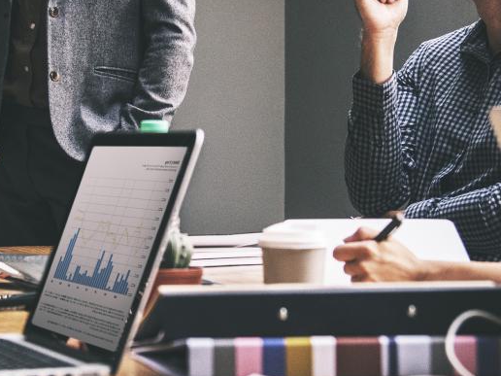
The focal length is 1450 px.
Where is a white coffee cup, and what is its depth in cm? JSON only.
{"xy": [293, 253], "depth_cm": 161.6}
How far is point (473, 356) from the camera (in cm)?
132.7
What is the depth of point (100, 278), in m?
1.445
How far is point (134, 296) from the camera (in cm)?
138.2
